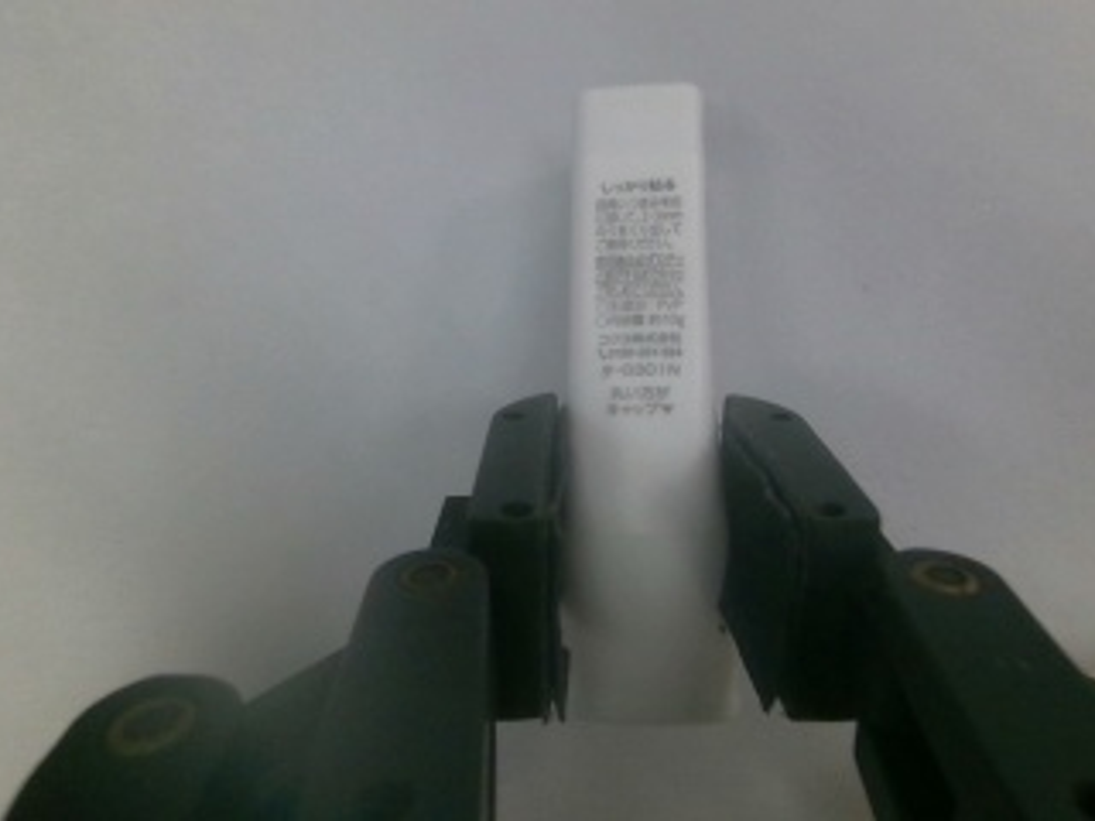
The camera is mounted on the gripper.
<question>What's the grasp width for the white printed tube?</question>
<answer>1.6 centimeters</answer>
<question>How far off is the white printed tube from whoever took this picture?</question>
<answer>8.3 centimeters</answer>
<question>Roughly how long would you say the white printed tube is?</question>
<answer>7.5 centimeters</answer>
